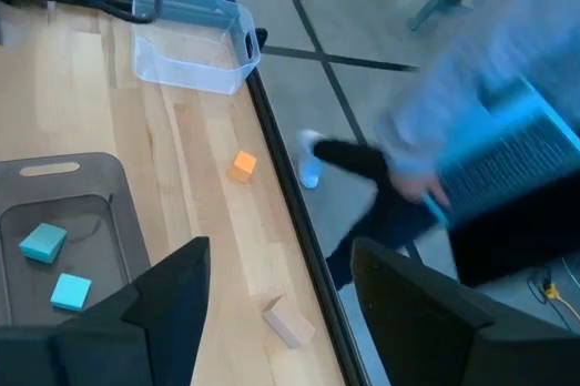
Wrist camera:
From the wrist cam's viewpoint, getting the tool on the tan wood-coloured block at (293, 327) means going down.
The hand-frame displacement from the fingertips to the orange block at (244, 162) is 0.9 cm to the left, 8.3 cm down and 42.3 cm forward.
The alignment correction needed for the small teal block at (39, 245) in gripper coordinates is 22.3 cm to the left and 12.1 cm down.
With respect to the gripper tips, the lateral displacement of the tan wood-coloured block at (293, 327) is 5.2 cm to the right.
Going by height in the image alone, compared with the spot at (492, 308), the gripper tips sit higher.
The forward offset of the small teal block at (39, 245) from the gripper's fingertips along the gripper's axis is 23.3 cm.
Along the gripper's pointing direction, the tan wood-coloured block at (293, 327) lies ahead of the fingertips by 26.8 cm.
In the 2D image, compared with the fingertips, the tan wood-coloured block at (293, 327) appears lower.
